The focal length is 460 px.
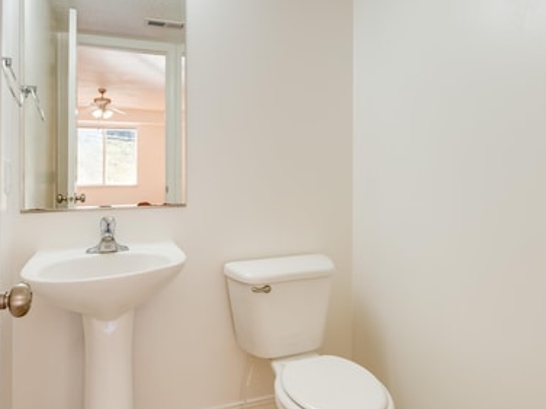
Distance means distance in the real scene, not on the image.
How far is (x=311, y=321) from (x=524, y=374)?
898mm

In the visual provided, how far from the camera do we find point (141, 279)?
5.33 feet

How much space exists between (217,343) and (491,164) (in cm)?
144

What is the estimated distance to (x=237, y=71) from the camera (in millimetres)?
2097

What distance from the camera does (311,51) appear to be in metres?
2.20

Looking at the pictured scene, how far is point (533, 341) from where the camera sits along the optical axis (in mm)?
1353

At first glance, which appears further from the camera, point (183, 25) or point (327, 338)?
point (327, 338)

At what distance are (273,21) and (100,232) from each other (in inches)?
48.2

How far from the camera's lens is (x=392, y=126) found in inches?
78.2

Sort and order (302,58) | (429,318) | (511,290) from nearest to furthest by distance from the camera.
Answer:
(511,290) → (429,318) → (302,58)

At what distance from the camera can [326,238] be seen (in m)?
2.31

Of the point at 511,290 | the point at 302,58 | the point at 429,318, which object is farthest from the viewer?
the point at 302,58

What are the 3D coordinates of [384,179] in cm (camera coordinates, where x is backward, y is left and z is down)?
(-208, -52, -12)

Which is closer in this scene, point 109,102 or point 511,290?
point 511,290

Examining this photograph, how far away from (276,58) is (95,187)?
0.99 metres

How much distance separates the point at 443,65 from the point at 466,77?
136 millimetres

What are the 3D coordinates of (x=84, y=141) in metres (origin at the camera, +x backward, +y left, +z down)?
(-1.98, 0.78, -0.27)

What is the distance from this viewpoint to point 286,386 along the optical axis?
162 cm

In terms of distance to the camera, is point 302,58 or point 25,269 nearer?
point 25,269

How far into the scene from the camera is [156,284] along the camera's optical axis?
169 cm

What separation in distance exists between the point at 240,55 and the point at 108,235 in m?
0.97

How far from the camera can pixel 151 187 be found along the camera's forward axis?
6.72 ft

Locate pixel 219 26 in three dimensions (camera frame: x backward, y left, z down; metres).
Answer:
(-2.06, 0.24, -0.82)
